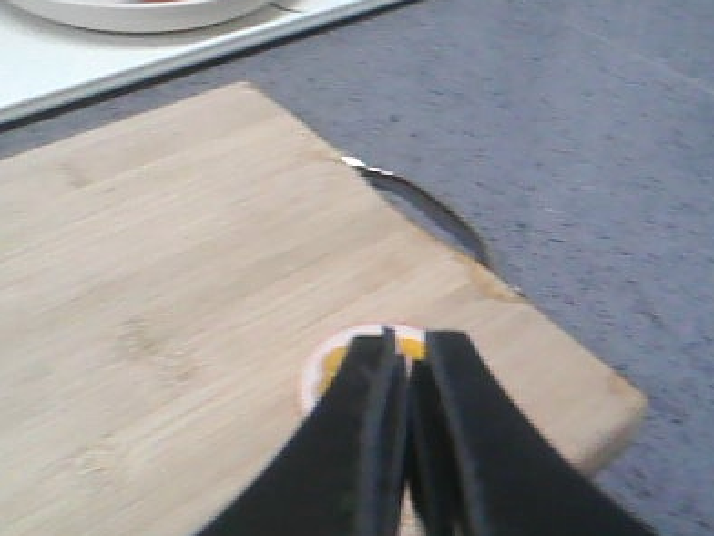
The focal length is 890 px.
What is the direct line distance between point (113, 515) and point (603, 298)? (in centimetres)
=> 19.1 cm
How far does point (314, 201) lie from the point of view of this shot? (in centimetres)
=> 35.6 cm
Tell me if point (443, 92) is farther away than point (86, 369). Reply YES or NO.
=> YES
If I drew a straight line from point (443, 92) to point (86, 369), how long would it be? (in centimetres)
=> 23.9 cm
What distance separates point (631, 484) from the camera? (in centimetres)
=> 28.3 cm
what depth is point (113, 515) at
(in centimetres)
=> 25.7 cm
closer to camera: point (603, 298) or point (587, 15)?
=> Point (603, 298)
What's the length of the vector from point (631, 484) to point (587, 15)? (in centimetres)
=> 33.0 cm
